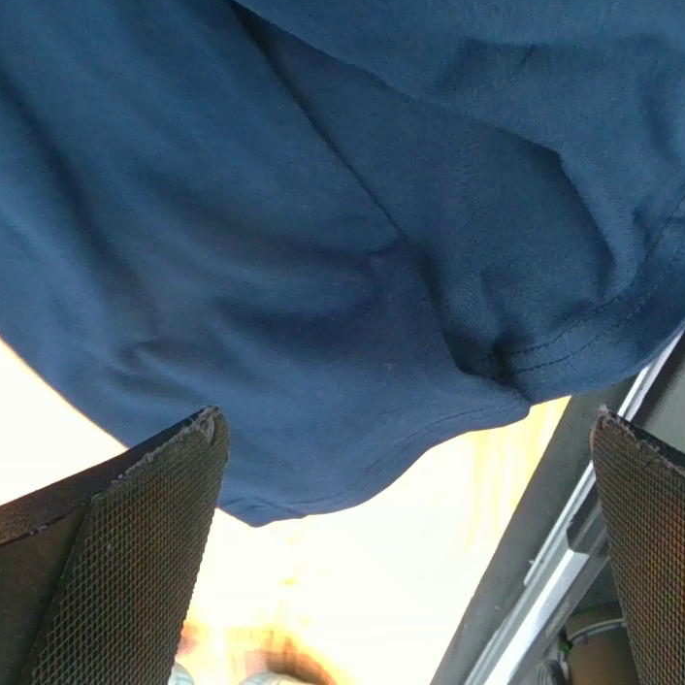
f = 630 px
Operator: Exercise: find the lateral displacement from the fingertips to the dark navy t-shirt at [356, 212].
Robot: Left: 1.4 centimeters
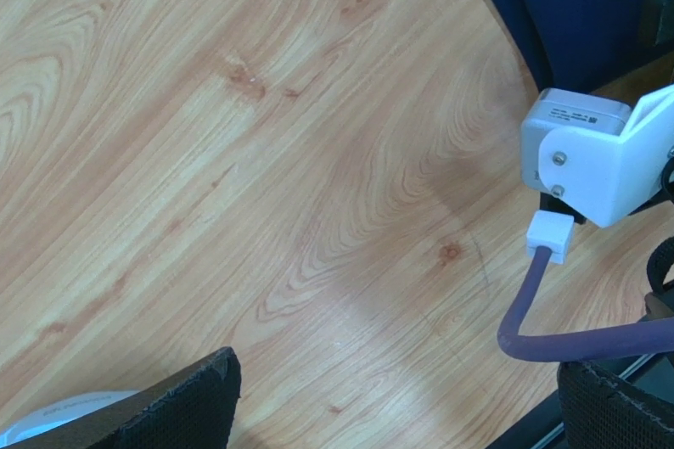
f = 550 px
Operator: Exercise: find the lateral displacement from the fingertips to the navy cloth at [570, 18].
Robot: Right: 10.2 centimeters
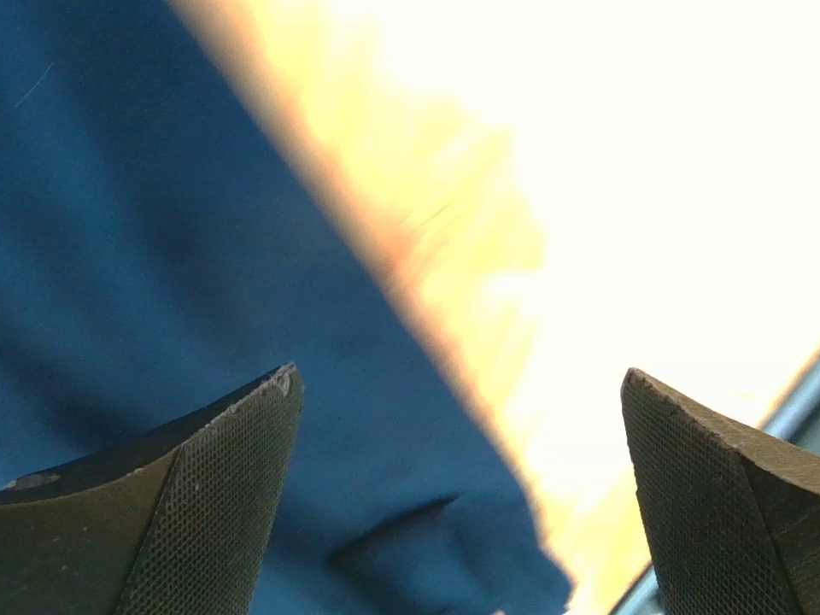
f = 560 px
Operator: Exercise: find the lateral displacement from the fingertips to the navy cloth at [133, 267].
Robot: Left: 9.6 centimeters
